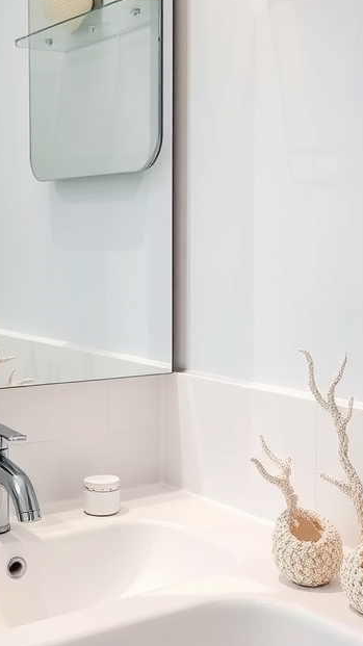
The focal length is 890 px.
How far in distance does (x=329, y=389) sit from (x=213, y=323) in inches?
14.3

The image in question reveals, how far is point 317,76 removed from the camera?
1215 mm

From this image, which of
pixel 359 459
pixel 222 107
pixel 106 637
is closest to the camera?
pixel 106 637

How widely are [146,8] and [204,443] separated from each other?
724 millimetres

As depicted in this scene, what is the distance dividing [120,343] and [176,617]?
579 millimetres

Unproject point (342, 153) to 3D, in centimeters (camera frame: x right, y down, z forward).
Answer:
(21, -22, 118)

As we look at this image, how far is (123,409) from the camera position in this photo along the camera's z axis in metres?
1.47

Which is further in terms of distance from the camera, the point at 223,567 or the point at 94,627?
the point at 223,567

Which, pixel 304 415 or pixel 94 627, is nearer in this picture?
pixel 94 627

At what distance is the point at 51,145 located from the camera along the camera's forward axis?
1.43m

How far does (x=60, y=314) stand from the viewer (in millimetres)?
1418

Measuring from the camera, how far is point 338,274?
3.92ft

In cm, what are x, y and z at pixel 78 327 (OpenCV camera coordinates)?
(-17, 1, 144)

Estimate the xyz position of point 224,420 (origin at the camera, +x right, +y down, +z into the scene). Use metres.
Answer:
(0.07, 0.15, 1.40)

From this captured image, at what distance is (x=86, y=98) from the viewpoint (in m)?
1.47

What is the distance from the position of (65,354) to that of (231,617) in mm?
535

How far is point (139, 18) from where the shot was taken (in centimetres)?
149

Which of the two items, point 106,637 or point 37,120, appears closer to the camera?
point 106,637

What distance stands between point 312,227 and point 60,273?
1.39 ft

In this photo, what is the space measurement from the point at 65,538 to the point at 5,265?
412 mm

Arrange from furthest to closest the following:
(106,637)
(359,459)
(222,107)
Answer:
(222,107) → (359,459) → (106,637)

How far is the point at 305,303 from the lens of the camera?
125 centimetres

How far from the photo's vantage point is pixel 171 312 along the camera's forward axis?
150 centimetres
